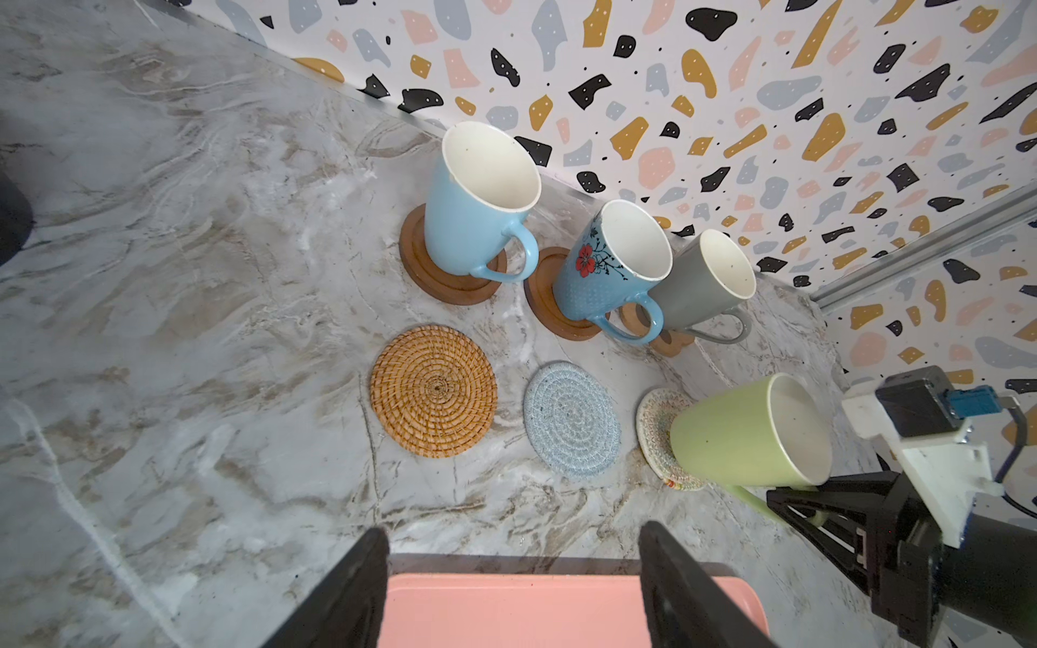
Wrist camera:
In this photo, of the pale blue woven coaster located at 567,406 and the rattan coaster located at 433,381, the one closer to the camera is the rattan coaster.
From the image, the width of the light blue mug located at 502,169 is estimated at 8.5 cm.
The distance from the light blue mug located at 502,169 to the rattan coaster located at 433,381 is 17.9 cm.
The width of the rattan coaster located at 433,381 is 10.3 cm.
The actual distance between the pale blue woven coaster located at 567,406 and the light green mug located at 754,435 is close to 15.3 cm.
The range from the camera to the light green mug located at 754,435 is 28.5 cm.
